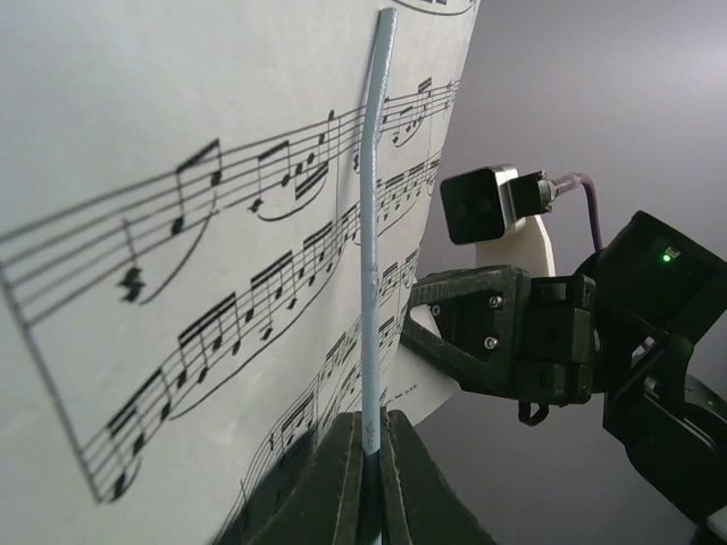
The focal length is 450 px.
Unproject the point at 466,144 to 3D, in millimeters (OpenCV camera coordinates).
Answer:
(136, -182, 616)

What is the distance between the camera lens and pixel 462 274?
0.219 meters

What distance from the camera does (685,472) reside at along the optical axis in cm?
24.4

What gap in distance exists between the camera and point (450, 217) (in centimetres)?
26.2

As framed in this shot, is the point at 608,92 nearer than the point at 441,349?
No

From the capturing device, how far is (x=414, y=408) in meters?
0.205

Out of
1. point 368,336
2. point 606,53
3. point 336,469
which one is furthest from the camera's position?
point 606,53

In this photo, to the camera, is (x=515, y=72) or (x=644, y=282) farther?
(x=515, y=72)

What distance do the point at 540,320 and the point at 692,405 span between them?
0.115m

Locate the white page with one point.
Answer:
(172, 227)

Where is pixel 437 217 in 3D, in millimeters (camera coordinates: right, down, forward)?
(100, -85, 642)

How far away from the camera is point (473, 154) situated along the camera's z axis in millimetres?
617

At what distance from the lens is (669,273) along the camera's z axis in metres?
0.251

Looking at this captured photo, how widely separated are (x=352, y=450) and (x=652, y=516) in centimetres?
77.1

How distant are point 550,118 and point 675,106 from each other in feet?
0.502

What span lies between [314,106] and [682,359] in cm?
27.0

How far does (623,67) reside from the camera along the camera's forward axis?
1.850ft

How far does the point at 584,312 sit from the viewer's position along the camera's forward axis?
0.214 m
